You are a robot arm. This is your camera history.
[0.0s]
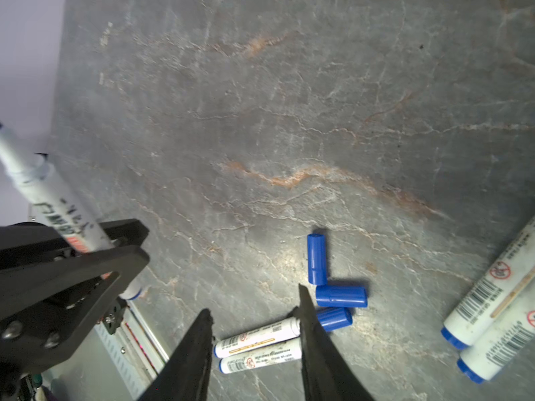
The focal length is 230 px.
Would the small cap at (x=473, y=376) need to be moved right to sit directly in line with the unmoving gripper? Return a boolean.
false
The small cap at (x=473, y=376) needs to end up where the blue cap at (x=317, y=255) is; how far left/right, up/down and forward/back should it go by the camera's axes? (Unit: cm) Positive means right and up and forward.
(-7.6, 5.3, 4.2)
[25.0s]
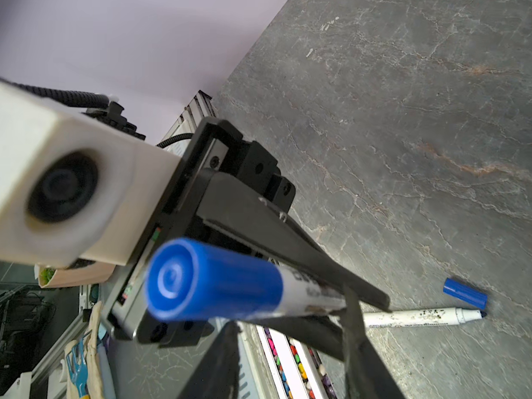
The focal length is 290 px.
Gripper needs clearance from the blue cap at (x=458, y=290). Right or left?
left
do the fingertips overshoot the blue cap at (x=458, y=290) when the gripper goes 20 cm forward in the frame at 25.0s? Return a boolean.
true
